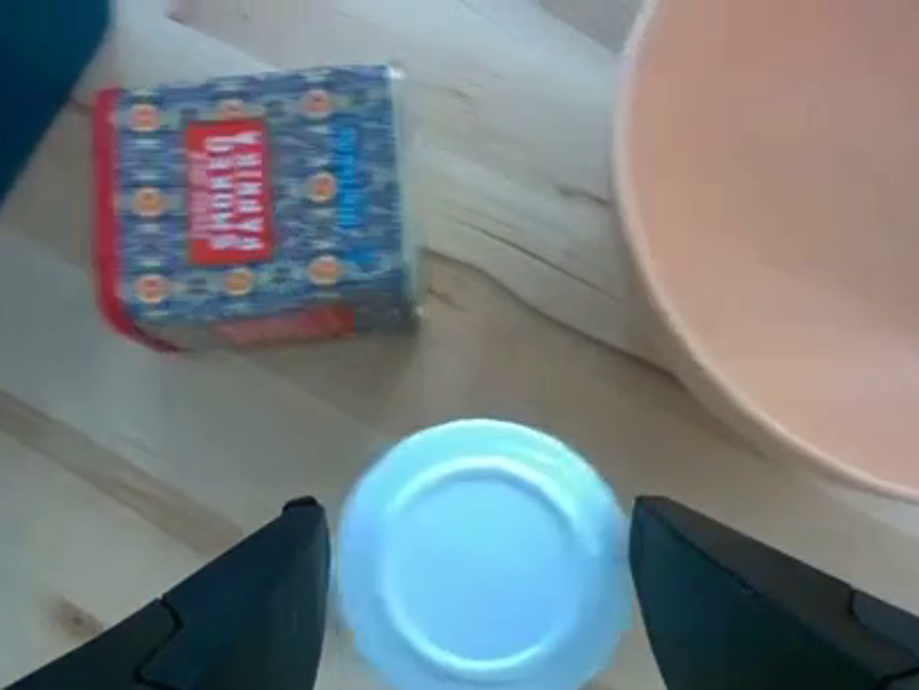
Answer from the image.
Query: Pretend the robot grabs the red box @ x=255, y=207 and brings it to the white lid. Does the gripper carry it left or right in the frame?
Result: Right.
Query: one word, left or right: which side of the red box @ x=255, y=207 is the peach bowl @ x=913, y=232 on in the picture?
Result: Right.
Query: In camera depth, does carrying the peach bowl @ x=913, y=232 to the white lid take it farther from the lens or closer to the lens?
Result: Closer.
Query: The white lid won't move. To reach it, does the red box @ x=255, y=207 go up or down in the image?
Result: Down.
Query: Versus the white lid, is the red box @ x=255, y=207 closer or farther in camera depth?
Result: Farther.
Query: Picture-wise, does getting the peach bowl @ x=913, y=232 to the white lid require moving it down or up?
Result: Down.
